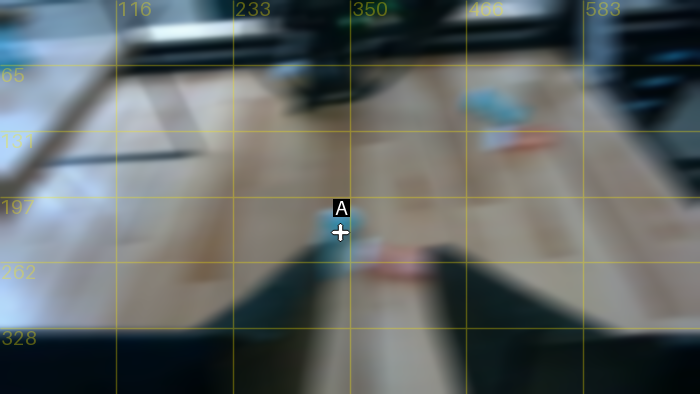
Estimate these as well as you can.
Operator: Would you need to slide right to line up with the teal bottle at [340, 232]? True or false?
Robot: false
